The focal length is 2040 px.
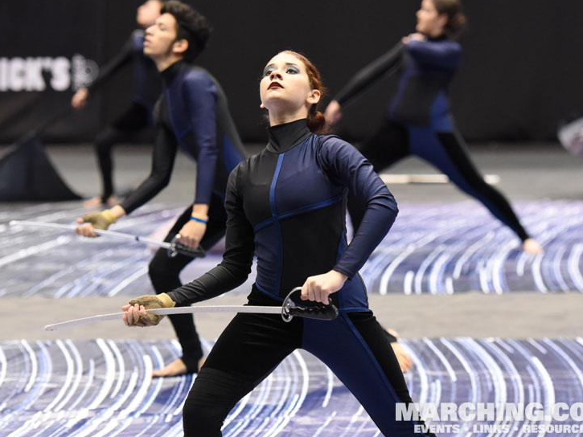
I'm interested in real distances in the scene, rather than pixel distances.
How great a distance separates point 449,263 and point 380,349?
797 centimetres

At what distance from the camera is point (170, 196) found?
20407 mm

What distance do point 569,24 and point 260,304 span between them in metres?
24.1

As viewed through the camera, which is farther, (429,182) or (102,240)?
(429,182)

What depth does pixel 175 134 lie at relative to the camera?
8774 millimetres

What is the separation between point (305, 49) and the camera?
96.6ft

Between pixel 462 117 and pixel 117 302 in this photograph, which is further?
pixel 462 117

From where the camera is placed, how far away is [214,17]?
29.4 m

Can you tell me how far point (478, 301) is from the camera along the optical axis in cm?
1143

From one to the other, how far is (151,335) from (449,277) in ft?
10.1

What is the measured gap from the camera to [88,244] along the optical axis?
1494 centimetres

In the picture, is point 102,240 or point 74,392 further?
point 102,240

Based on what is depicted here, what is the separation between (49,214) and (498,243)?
184 inches

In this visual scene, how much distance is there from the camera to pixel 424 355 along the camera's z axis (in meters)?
9.29

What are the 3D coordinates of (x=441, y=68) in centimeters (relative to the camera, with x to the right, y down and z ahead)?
(94, -94, 1280)

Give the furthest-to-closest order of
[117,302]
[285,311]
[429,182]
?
[429,182] → [117,302] → [285,311]

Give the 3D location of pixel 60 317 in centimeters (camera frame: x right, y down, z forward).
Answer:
(-121, 52, 1073)

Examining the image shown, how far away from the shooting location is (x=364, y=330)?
568 cm

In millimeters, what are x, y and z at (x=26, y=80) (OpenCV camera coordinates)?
(-3757, -1959, 29002)

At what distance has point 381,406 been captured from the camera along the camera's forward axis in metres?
5.60

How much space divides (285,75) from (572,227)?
1097 centimetres

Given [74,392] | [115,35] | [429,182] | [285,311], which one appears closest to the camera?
[285,311]

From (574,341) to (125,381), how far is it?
91.6 inches
